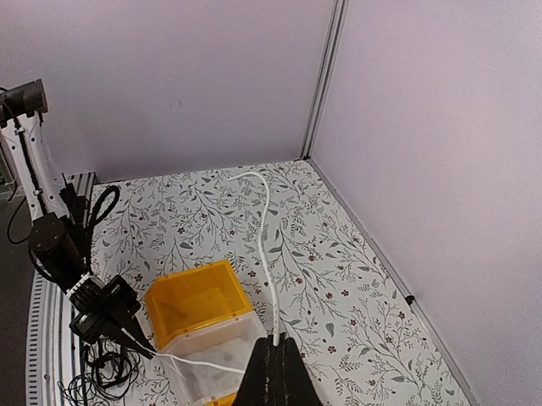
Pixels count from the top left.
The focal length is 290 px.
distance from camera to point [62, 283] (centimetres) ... 31.9
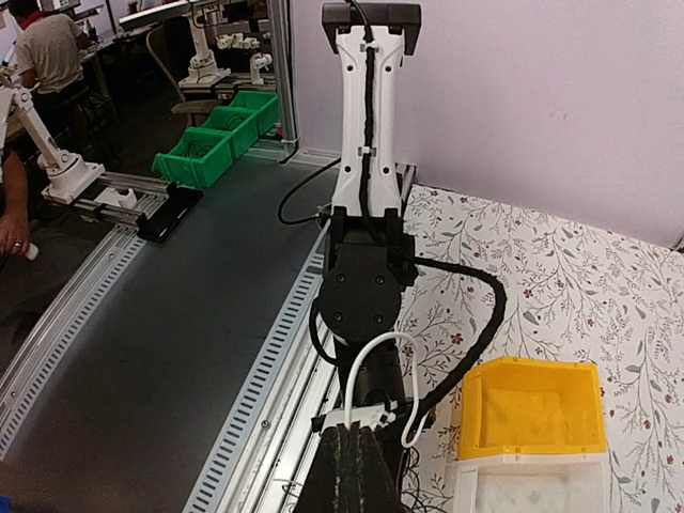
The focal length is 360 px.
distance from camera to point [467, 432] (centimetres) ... 38.3
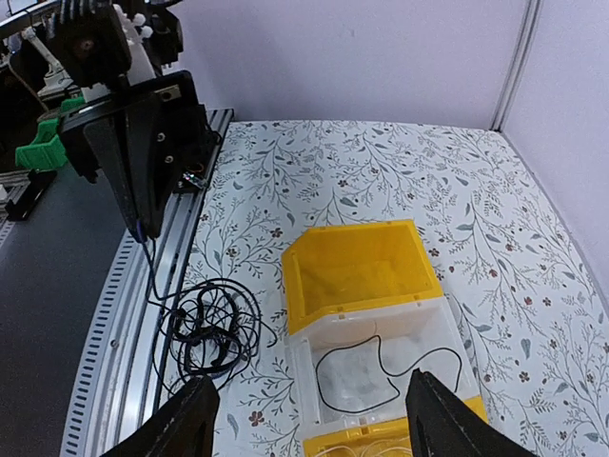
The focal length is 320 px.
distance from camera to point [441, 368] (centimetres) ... 32.3
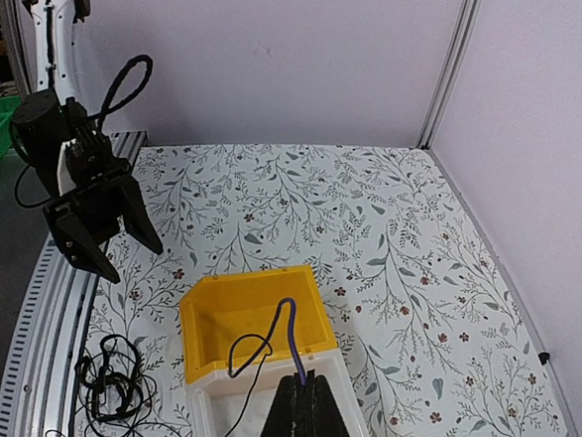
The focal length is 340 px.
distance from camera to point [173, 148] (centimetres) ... 72.4
